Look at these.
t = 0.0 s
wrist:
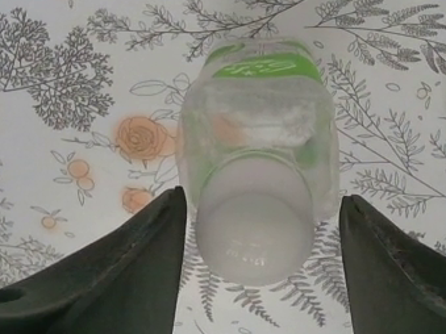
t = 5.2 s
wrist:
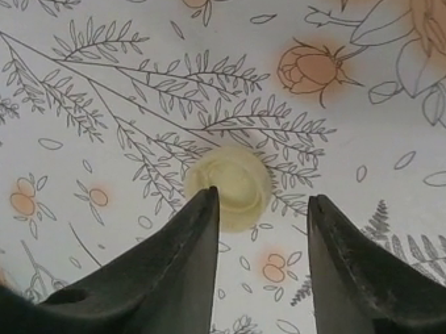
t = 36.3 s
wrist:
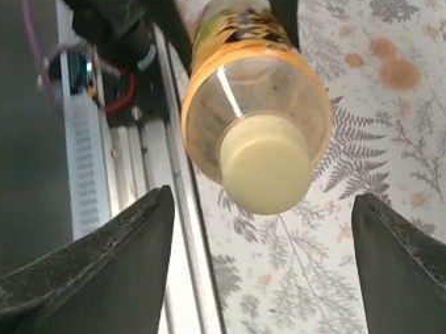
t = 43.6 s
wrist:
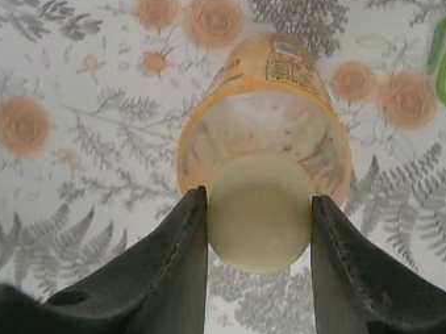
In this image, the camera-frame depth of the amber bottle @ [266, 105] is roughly 0.170 meters.
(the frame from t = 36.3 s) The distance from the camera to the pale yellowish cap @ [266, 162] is 0.165 meters.
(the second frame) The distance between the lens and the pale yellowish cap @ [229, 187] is 0.189 meters.
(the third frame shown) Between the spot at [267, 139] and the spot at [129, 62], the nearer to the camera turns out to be the spot at [267, 139].
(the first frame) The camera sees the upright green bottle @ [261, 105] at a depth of 0.162 meters.
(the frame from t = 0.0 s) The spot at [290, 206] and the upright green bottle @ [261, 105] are 0.037 meters apart.
